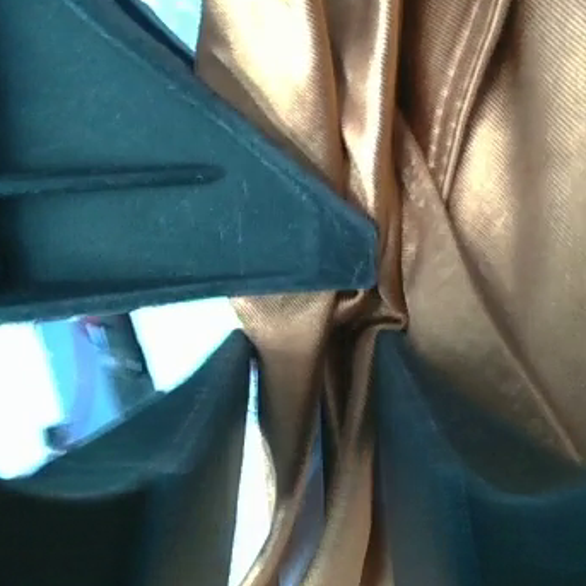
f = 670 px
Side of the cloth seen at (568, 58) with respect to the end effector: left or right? right
